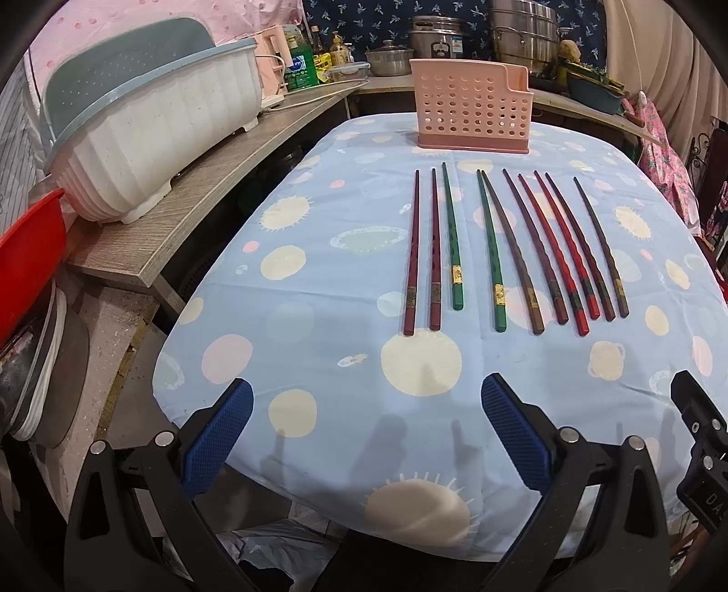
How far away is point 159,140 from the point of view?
0.25 m

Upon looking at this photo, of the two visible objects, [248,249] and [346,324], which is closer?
[346,324]

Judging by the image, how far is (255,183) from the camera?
670mm

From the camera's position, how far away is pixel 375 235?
0.27m

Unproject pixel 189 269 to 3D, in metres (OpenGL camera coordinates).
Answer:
(-0.440, 0.065, -0.604)

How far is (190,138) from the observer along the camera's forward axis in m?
0.30

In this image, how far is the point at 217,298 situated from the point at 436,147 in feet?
1.22

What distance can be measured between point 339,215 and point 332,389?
7.63 inches

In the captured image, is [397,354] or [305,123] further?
[305,123]

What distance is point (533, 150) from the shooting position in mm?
356

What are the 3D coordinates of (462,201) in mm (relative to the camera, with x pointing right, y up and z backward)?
(107, 103, -283)

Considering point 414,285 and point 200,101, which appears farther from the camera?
point 200,101

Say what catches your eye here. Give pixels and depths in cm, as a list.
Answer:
- pink holder [471, 107]: 31.8 cm

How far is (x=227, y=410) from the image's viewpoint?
0.09m

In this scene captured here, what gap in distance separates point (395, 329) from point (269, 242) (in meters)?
0.18

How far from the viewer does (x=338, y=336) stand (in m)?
0.20

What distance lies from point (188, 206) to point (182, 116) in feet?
0.52

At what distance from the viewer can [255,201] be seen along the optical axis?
70.0 cm
